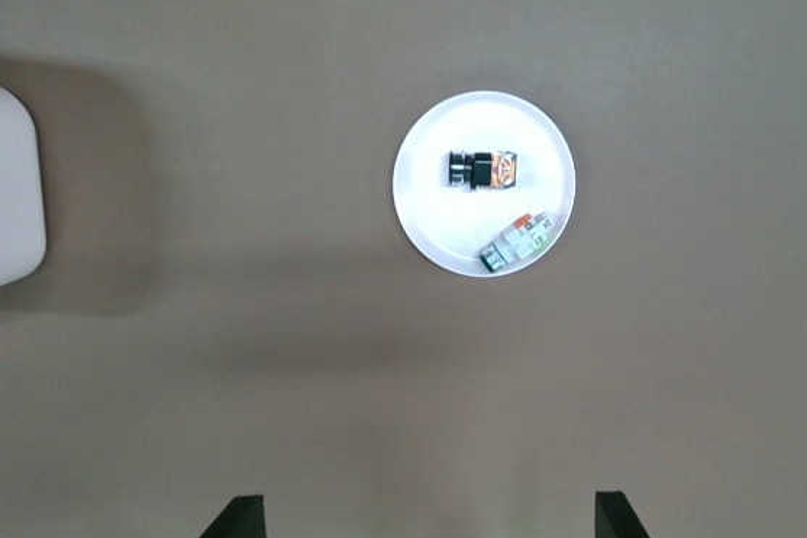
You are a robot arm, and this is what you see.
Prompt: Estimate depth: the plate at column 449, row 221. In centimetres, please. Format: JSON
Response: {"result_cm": 58.7}

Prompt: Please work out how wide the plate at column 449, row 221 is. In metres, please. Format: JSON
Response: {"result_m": 0.183}

